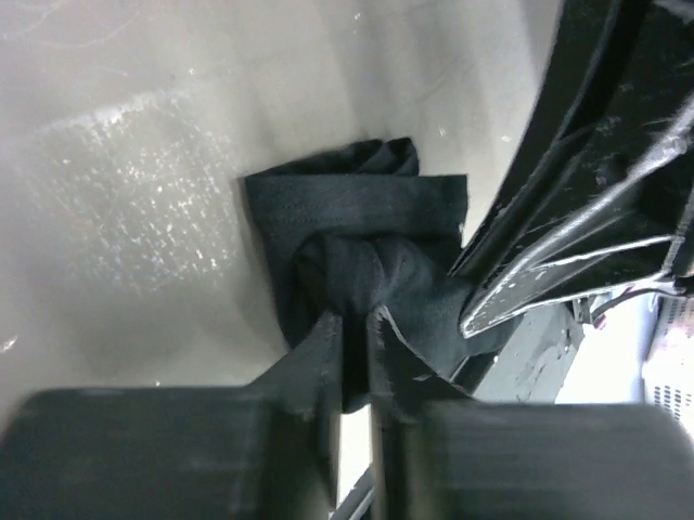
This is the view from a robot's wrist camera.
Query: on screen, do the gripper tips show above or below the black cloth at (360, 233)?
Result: Below.
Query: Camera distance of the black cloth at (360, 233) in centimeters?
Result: 15.9 cm.
